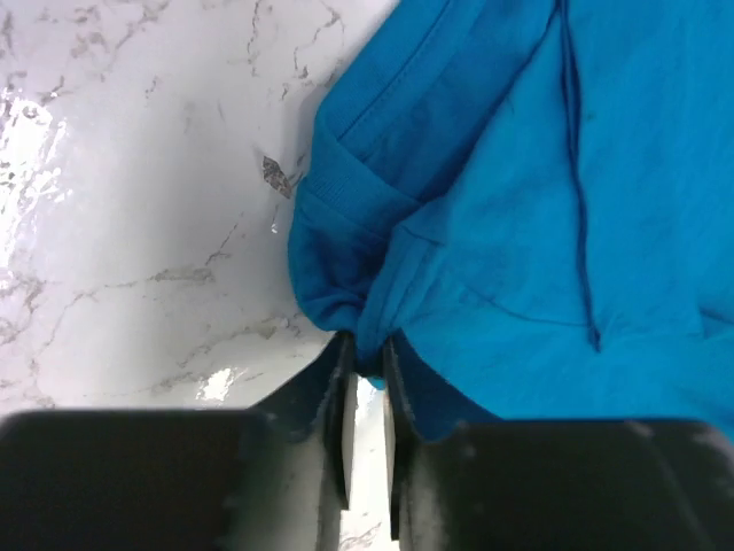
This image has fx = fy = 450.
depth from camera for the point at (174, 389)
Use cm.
13.7 cm.
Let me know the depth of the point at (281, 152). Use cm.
13.0 cm.
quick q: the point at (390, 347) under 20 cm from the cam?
Yep.
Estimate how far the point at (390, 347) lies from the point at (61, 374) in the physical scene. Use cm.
9.0 cm.
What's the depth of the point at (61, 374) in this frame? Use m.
0.121 m.
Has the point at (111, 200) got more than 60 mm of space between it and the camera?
Yep.
